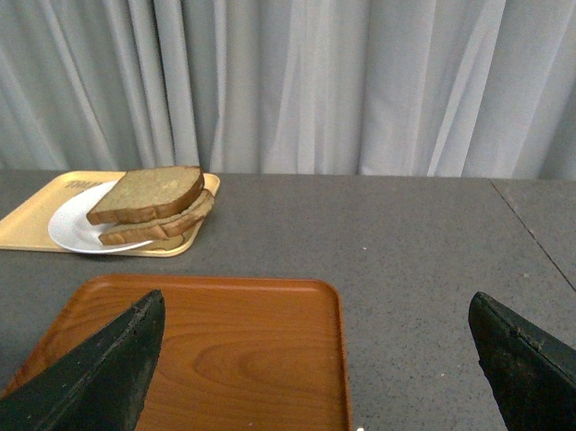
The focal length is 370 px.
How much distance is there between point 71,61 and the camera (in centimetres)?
61.1

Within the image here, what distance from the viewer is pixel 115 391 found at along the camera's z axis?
75mm

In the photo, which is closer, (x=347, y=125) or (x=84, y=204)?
(x=84, y=204)

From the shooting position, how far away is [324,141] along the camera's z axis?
672 mm

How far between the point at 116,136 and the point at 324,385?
23.73 inches

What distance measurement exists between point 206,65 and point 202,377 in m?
0.488

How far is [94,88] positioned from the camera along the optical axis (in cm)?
65.1

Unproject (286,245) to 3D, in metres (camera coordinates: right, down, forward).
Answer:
(-0.003, 0.043, 0.521)

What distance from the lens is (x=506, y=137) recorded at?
0.622 metres

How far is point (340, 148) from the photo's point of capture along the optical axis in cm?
68.7

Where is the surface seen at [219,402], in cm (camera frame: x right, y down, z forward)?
(-6.1, 16.7, 32.4)

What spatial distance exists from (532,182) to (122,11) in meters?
0.763

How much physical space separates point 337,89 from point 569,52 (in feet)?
1.143

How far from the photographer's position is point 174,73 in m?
0.607

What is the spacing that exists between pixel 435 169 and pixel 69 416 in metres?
0.690

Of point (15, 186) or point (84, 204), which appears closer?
point (84, 204)

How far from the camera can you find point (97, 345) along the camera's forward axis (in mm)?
75

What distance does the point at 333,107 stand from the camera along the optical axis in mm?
642

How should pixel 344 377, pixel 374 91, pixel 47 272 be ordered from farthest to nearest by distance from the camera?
pixel 374 91
pixel 47 272
pixel 344 377

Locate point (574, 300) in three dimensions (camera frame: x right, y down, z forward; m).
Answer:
(0.338, 0.100, 0.430)

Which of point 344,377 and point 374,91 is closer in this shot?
point 344,377

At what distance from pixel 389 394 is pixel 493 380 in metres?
0.276

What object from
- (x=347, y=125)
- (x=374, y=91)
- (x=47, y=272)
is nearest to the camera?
(x=47, y=272)
